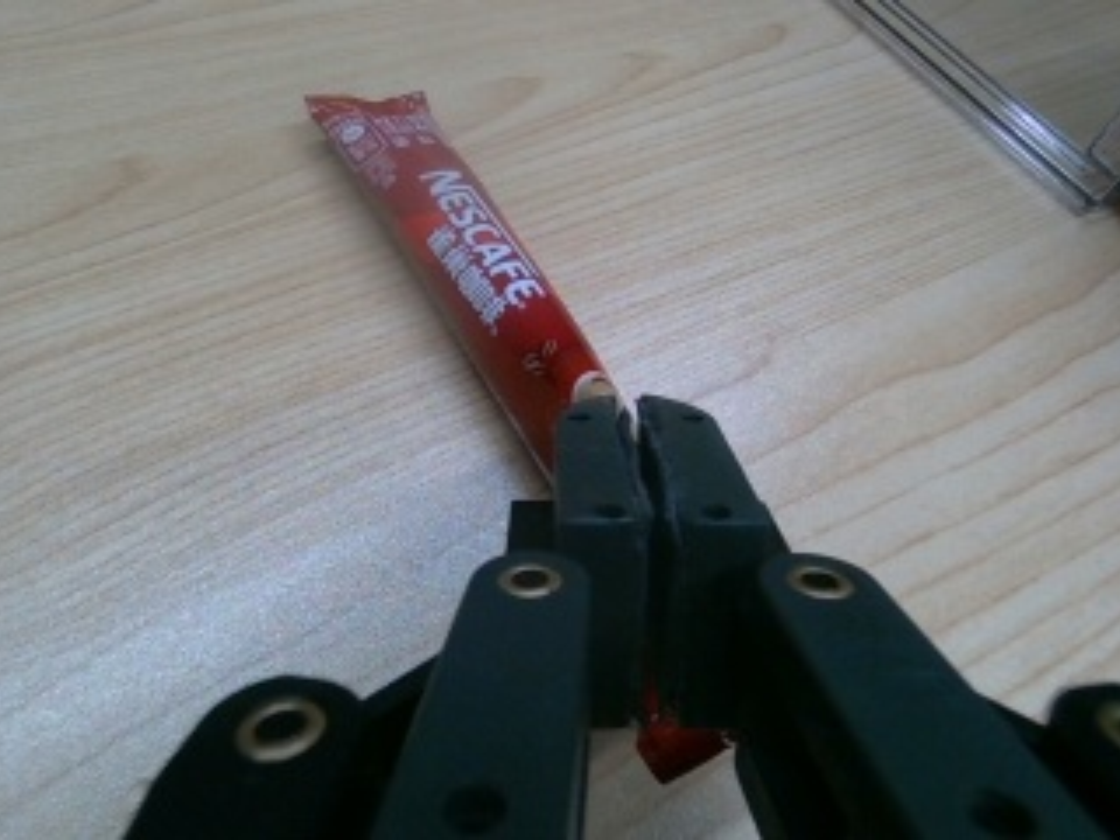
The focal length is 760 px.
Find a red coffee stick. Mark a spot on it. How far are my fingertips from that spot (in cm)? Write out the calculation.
Where the fingertips would meet: pixel (622, 463), depth: about 11.2 cm
Red coffee stick: pixel (530, 351), depth: about 11.0 cm
Ahead = object depth - fingertip depth = 11.0 - 11.2 = -0.2 cm
Right of the fingertips: about -1.3 cm
Down from the fingertips: about -1.6 cm
Distance = sqrt(ahead^2 + right^2 + down^2) = sqrt((-0.2)^2 + (-1.3)^2 + (-1.6)^2) = 2.1 cm
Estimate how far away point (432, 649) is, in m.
0.11
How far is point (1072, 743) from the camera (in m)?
0.05
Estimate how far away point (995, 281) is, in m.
0.17
